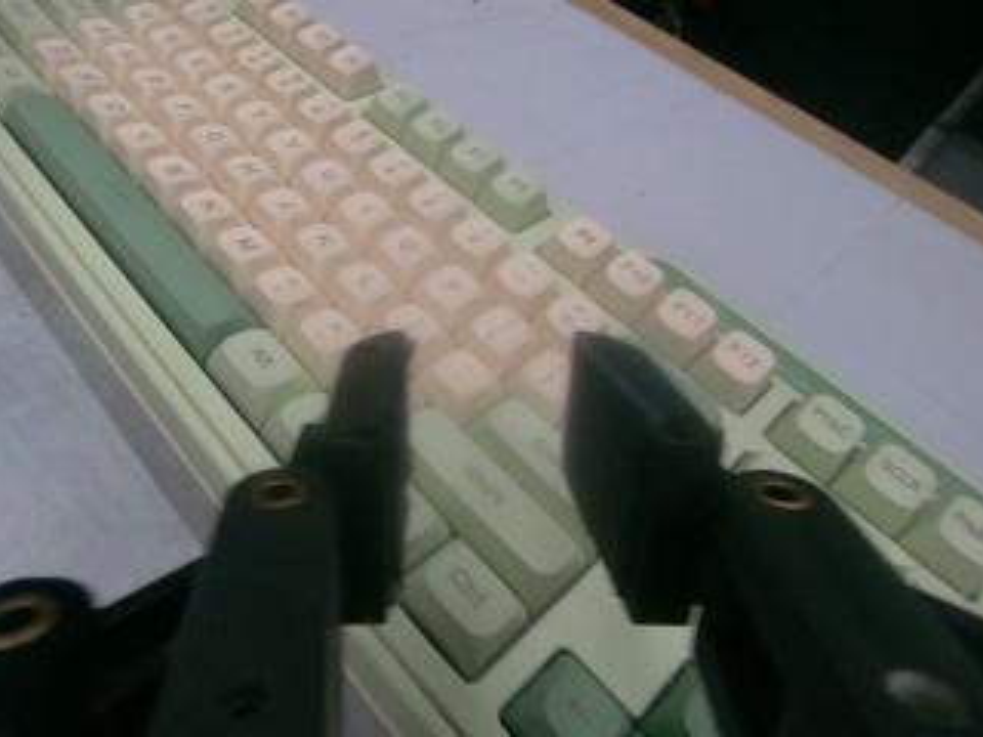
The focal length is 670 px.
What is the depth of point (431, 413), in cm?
15.5
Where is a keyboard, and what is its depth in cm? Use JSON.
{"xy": [262, 207], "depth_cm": 19.1}
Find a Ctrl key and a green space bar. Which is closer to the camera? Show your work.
Ctrl key: pixel (462, 603), depth ≈ 12.8 cm
Green space bar: pixel (195, 299), depth ≈ 16.5 cm
Comparison: 12.8 < 16.5
Closer: Ctrl key
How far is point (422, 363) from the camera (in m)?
0.166
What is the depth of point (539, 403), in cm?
16.7
